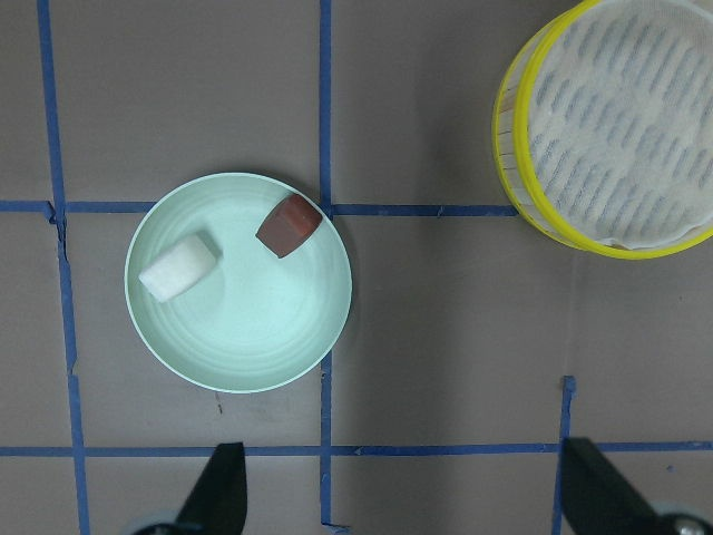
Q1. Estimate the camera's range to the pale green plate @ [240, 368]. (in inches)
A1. 19.0

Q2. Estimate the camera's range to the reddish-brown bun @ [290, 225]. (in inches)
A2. 16.4

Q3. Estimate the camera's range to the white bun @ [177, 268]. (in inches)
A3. 17.2

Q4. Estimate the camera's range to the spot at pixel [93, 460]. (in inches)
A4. 19.9

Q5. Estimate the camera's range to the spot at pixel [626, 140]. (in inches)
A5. 17.7

